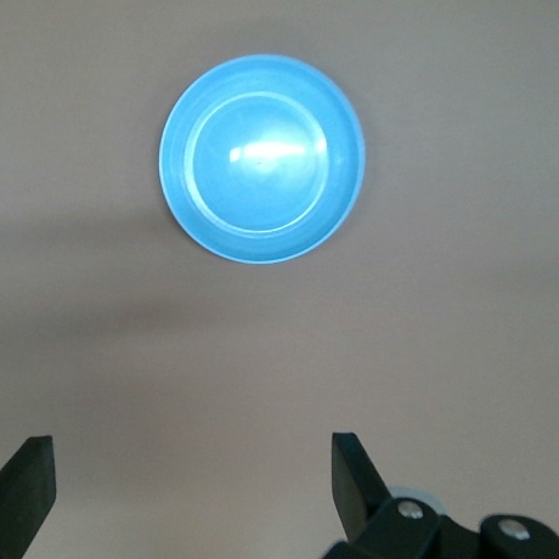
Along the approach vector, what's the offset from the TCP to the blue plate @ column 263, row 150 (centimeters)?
About 32.3 centimeters.

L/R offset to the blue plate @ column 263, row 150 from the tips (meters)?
About 0.053 meters right.

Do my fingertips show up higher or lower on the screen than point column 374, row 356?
In the 2D image, the fingertips appear lower than point column 374, row 356.

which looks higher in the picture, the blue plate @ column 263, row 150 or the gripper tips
The blue plate @ column 263, row 150 is higher in the picture.

